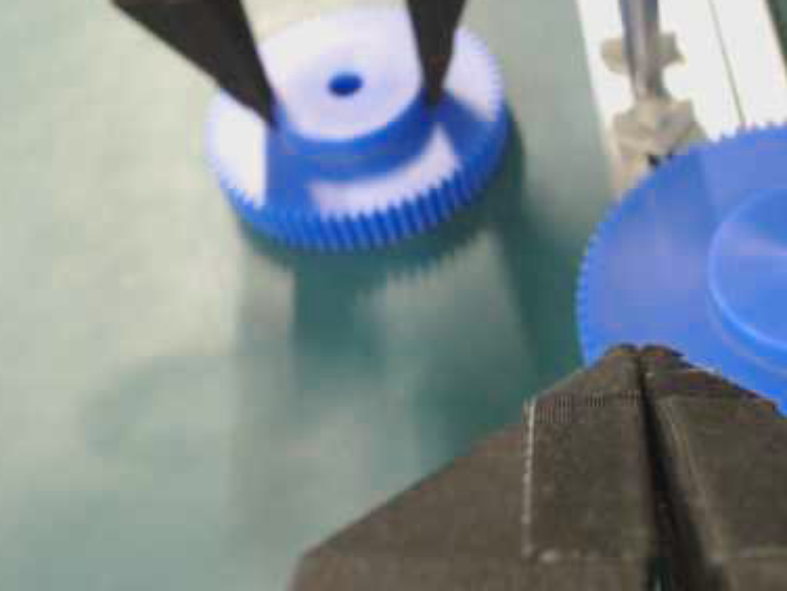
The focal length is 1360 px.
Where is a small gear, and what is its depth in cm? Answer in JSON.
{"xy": [363, 166], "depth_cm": 44.0}
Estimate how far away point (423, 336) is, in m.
0.41
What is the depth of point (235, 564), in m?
0.37
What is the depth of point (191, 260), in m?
0.45
